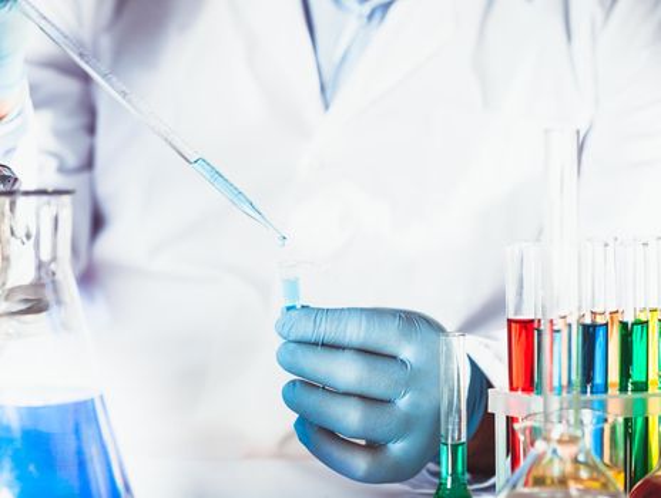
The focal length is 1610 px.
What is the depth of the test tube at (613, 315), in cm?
86.7
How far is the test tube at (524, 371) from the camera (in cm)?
85.2
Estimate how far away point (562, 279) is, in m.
0.76
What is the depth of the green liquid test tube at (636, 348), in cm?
86.9
